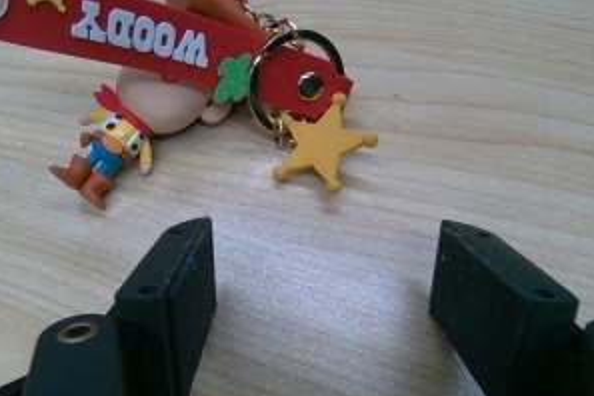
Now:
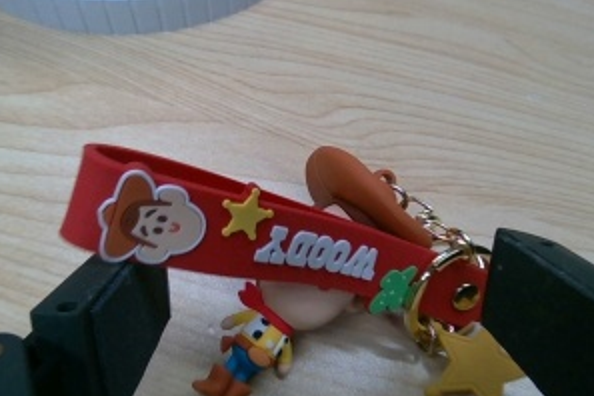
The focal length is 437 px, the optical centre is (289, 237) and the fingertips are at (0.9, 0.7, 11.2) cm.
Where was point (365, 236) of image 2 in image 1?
[188, 20]
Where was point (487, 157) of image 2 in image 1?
[362, 7]
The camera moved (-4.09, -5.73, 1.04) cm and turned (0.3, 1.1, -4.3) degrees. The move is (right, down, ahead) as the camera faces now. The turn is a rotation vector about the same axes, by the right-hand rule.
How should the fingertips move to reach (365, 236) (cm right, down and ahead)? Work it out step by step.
Same point in image 1: (188, 20)
Lens distortion: small
With the camera's turn undone = (188, 20) rotated by (-0.3, -1.1, 4.3) degrees = (196, 15)
Parallax in y = 15 − 236 = -221 px
Pixels from centre = 15 − 237 = -222 px
Depth = (focal length × move down − pixels from centre × move ahead) / parallax = (437 × (-5.73) − (-222) × 1.04) / (-221) = (-2504.01 − (-230.88)) / (-221) = -2273.13 / (-221) = 10.3 cm
Right of the camera = (x − centre x) × depth / focal length = (365 − 289) × 10.3 / 437 = 1.8 cm
Down from the camera = (y − centre y) × depth / focal length = (236 − 237) × 10.3 / 437 = 0.0 cm
Offset = (right, down, depth) − fingertips = (1.8, 0.0, 10.3) − (0.9, 0.7, 11.2) = (0.9, -0.7, -0.9) cm
Between the fingers? yes
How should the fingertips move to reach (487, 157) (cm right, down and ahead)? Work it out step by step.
Same point in image 1: (362, 7)
Lens distortion: small
With the camera's turn undone = (362, 7) rotated by (-0.3, -1.1, 4.3) degrees = (370, 16)
Parallax in y = 16 − 157 = -141 px
Pixels from centre = 16 − 237 = -221 px
Depth = (focal length × move down − pixels from centre × move ahead) / parallax = (437 × (-5.73) − (-221) × 1.04) / (-141) = (-2504.01 − (-229.84)) / (-141) = -2274.17 / (-141) = 16.1 cm
Right of the camera = (x − centre x) × depth / focal length = (487 − 289) × 16.1 / 437 = 7.3 cm
Down from the camera = (y − centre y) × depth / focal length = (157 − 237) × 16.1 / 437 = -2.9 cm
Offset = (right, down, depth) − fingertips = (7.3, -2.9, 16.1) − (0.9, 0.7, 11.2) = (6.4, -3.6, 4.9) cm
Between the fingers? no
